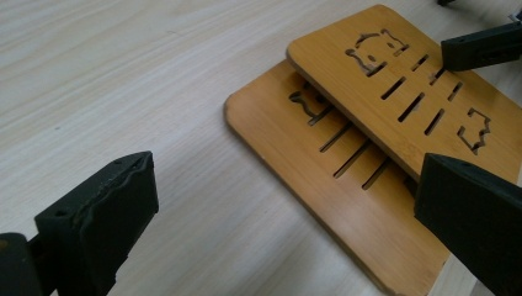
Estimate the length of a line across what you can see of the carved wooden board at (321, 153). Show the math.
Real span ≈ 14.1 cm
Opposite edges: (255, 82), (435, 276)
Span in the image = √((435 − 255)² + (276 − 82)²) = 265 px
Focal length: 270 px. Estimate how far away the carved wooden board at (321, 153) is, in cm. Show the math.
Depth = focal length × real span / span in the image = 270 × 14.1 / 265 = 14.4 cm
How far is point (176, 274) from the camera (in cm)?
11.9
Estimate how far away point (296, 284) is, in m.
0.126
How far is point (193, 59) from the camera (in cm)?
17.2
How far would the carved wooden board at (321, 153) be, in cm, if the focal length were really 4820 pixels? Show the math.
Depth = focal length × real span / span in the image = 4820 × 14.1 / 265 = 256.5 cm
